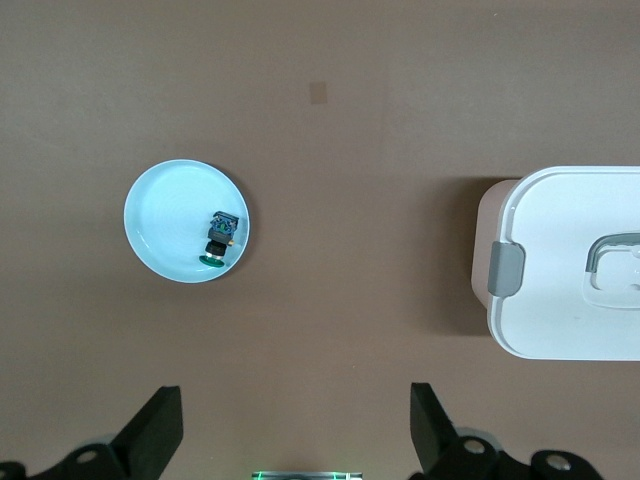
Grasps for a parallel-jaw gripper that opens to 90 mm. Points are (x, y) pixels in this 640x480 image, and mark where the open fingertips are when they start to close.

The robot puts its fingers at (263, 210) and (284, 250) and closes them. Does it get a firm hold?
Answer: No

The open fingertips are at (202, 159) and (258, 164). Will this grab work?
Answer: No

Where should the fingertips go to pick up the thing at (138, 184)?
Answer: [[200, 242], [222, 279]]

